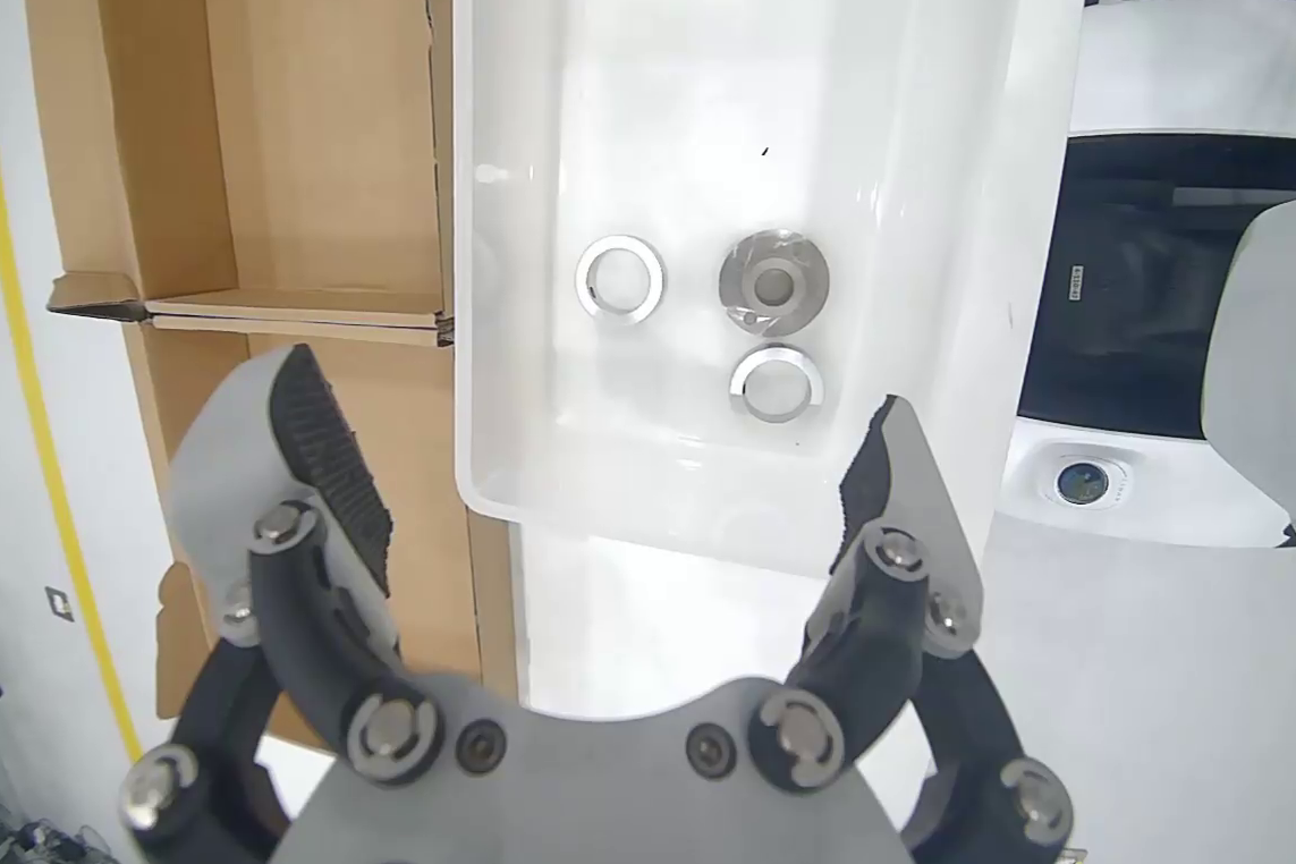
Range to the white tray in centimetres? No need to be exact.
23 cm

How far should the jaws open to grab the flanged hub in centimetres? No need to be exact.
6 cm

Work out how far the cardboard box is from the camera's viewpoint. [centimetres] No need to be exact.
30 cm

